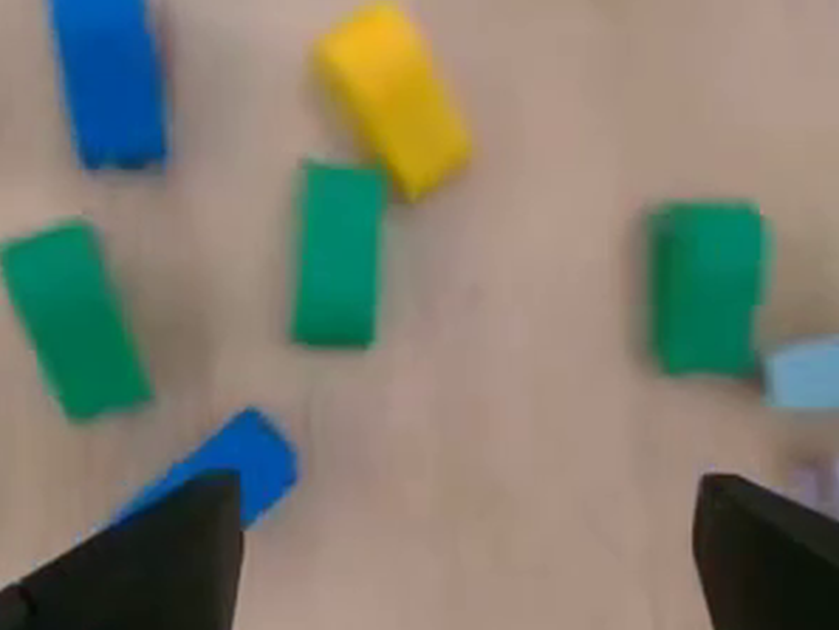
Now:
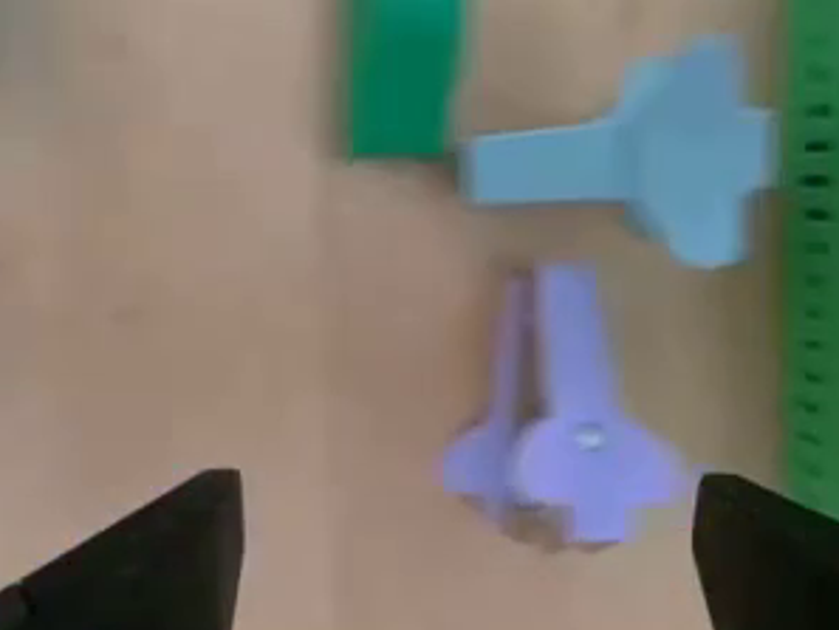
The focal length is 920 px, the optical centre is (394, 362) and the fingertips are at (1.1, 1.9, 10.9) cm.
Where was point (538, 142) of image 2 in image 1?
[831, 354]
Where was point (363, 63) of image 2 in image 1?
[675, 300]
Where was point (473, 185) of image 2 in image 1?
[776, 392]
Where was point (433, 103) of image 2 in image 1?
[742, 327]
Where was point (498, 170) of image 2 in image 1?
[795, 379]
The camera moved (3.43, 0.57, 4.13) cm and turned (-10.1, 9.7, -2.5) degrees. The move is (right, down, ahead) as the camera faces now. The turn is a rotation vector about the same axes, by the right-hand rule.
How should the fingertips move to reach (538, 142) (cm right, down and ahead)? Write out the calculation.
In image 1: (831, 354)
Lens distortion: small
With the camera's turn undone = (831, 354) rotated by (10.1, -9.7, 2.5) degrees = (661, 210)
Parallax in x = 661 - 538 = 123 px
Pixels from centre = 661 - 394 = 267 px
Depth = (focal length * move right - pixels from centre * move ahead) / parallax = (920 * 3.43 - 267 * 4.13) / 123 = (3155.6 - 1102.71) / 123 = 2052.89 / 123 = 16.7 cm
Right of the camera = (x - centre x) * depth / focal length = (538 - 394) * 16.7 / 920 = 2.6 cm
Down from the camera = (y - centre y) * depth / focal length = (142 - 362) * 16.7 / 920 = -4.0 cm
Offset = (right, down, depth) - fingertips = (2.6, -4.0, 16.7) - (1.1, 1.9, 10.9) = (1.5, -5.9, 5.8) cm
If I closed now, would that point be between the fingertips? no
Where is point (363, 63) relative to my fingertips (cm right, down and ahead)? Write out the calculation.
In image 1: (675, 300)
Lens distortion: small
With the camera's turn undone = (675, 300) rotated by (10.1, -9.7, 2.5) degrees = (522, 147)
Parallax in x = 522 - 363 = 159 px
Pixels from centre = 522 - 394 = 128 px
Depth = (focal length * move right - pixels from centre * move ahead) / parallax = (920 * 3.43 - 128 * 4.13) / 159 = (3155.6 - 528.64) / 159 = 2626.96 / 159 = 16.5 cm
Right of the camera = (x - centre x) * depth / focal length = (363 - 394) * 16.5 / 920 = -0.6 cm
Down from the camera = (y - centre y) * depth / focal length = (63 - 362) * 16.5 / 920 = -5.4 cm
Offset = (right, down, depth) - fingertips = (-0.6, -5.4, 16.5) - (1.1, 1.9, 10.9) = (-1.7, -7.3, 5.6) cm
If I closed now, would that point be between the fingertips? no
